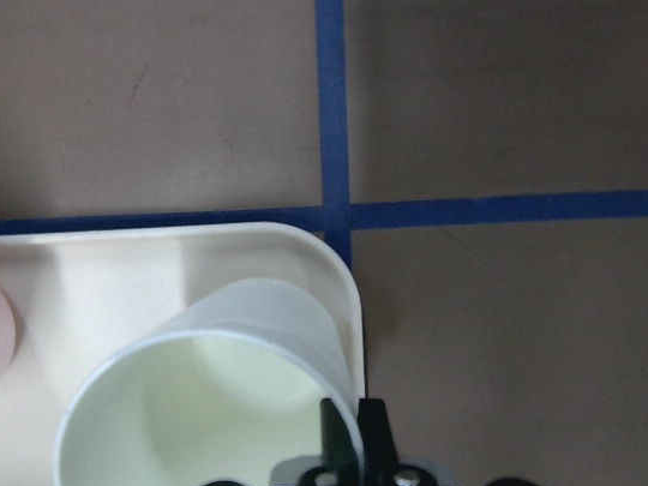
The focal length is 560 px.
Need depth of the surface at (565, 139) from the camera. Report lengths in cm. 20.0 centimeters
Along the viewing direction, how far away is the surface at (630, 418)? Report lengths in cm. 22.2 centimeters
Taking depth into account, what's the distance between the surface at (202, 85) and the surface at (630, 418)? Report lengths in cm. 20.8 centimeters
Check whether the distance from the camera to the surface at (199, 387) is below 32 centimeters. yes
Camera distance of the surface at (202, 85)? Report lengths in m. 0.196 meters
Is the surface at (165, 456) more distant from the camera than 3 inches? yes
